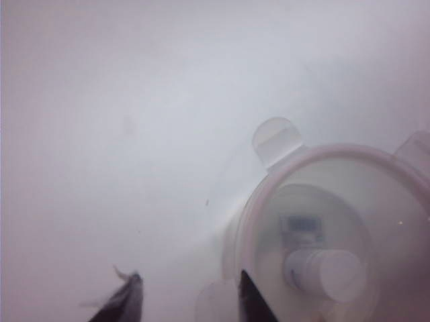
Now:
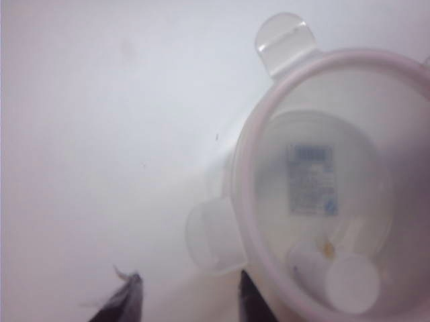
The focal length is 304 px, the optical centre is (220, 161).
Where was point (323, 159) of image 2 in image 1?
[314, 229]
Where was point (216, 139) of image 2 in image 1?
[216, 212]
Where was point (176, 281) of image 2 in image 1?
out of view
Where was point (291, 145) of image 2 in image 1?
[284, 216]
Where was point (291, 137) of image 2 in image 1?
[284, 208]
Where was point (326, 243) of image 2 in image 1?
[321, 311]
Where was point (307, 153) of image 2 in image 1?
[299, 224]
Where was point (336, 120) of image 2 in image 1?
[323, 192]
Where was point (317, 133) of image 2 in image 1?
[307, 204]
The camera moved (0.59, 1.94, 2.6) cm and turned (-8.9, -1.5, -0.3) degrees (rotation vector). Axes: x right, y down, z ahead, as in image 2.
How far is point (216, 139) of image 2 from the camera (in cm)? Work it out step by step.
Match in image 1: (216, 212)
Lens distortion: small
With the camera's turn undone = (216, 212) rotated by (8.9, 1.5, 0.3) degrees = (224, 164)
Disparity in y = 164 − 139 = 25 px
Pixels from centre = 164 − 161 = 3 px
Depth = (focal length × move down − pixels from centre × move ahead) ÷ disparity = (304 × 1.94 − 3 × 2.6) ÷ 25 = (589.76 − 7.8) ÷ 25 = 581.96 ÷ 25 = 23.3 cm
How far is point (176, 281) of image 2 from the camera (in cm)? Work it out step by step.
Match in image 1: out of view, so can't triangulate
Depth ≈ 21.2 cm
